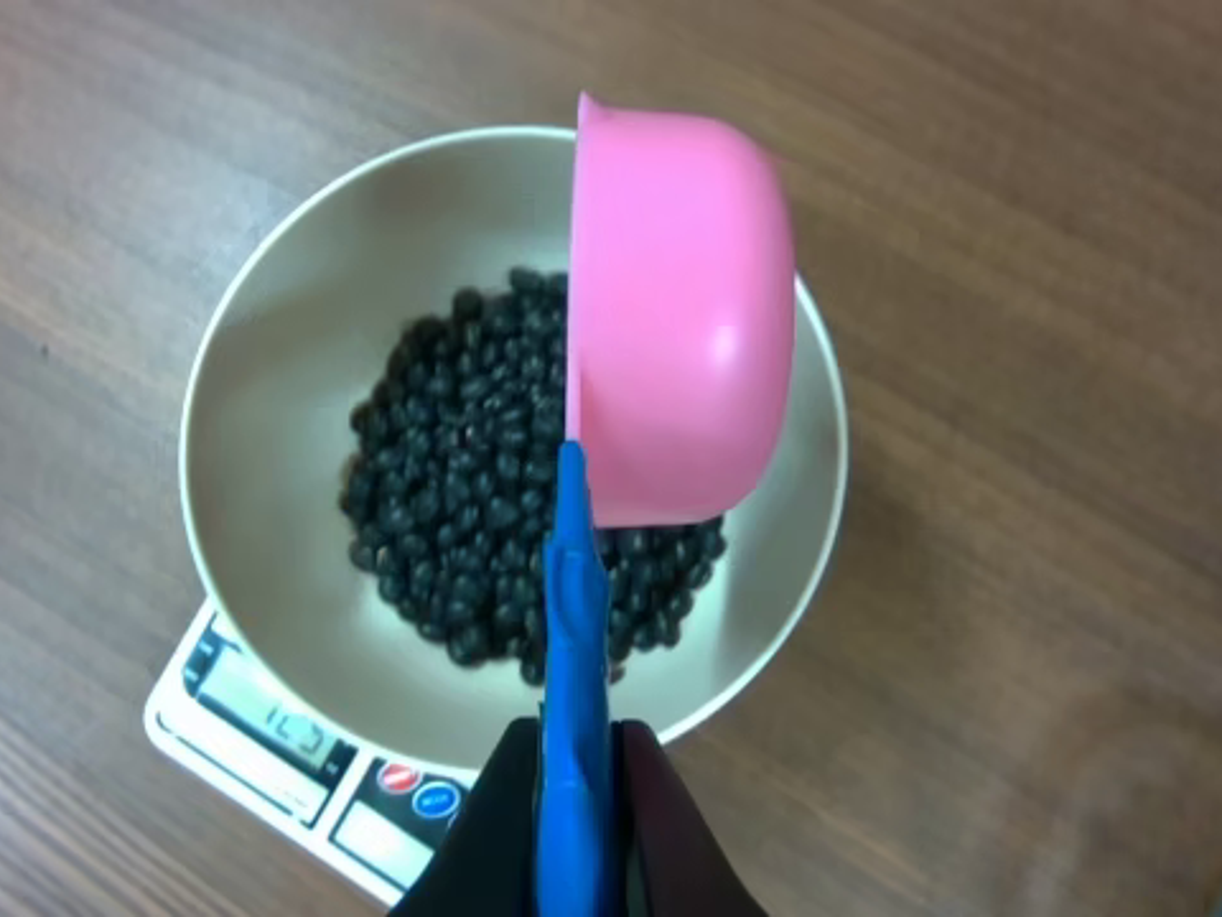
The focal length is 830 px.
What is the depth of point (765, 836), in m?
0.282
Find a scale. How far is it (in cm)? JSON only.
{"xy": [357, 806], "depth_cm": 27.1}
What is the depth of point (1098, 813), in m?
0.279
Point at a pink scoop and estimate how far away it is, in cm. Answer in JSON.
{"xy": [681, 225], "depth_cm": 13.1}
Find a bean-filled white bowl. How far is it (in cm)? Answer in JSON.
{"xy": [449, 212], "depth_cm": 24.5}
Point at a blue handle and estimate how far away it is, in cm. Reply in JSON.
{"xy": [574, 826], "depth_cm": 6.8}
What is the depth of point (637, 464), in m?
0.135
